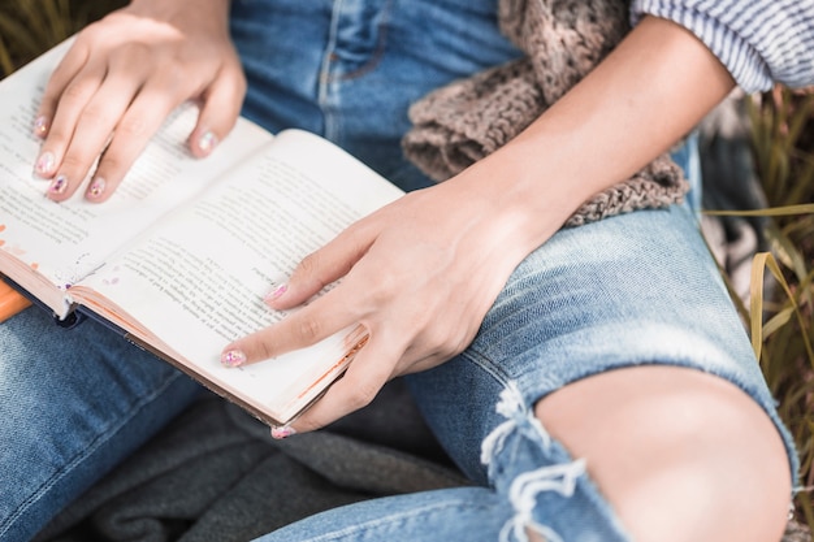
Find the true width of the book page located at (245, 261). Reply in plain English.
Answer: Looks like 12.8 centimeters.
